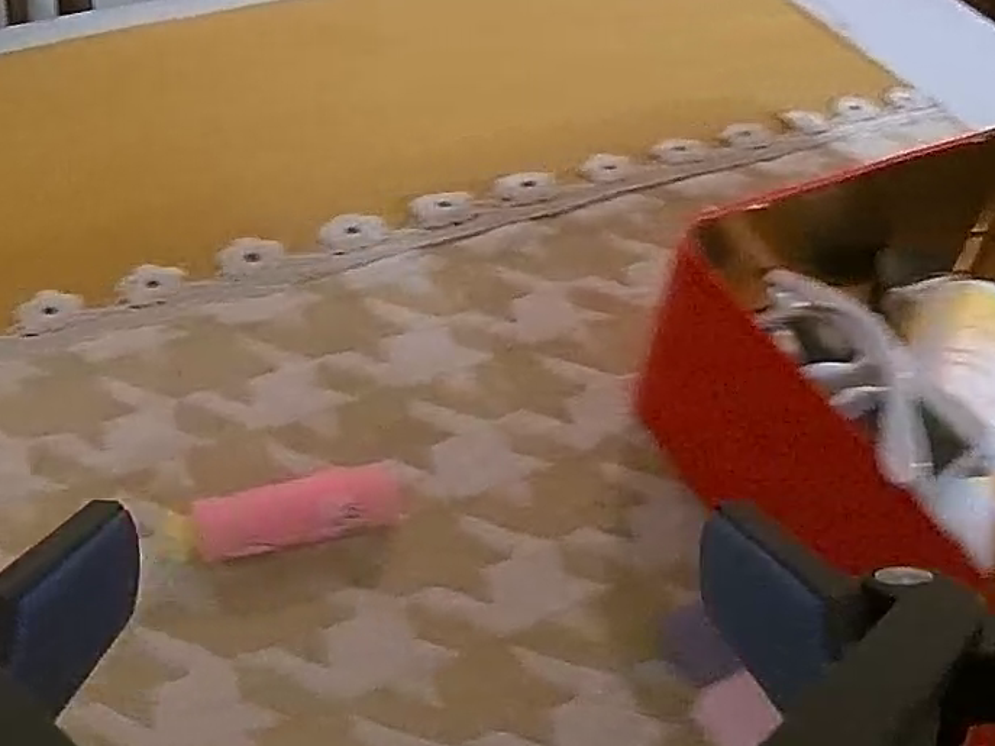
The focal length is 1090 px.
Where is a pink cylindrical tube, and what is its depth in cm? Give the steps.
Position in the image: (323, 506)
Edge pixels: (196, 535), (399, 488)
Span in pixels = √((399 - 196)² + (535 - 488)²) = 208 px
Physical span ≈ 5.5 cm
Depth = focal length × physical span / span in pixels = 1090 × 5.5 / 208 = 28.8 cm
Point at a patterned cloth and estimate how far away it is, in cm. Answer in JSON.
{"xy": [468, 662], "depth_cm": 25.6}
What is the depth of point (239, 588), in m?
0.267
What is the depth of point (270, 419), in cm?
31.2
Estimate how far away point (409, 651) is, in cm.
25.7
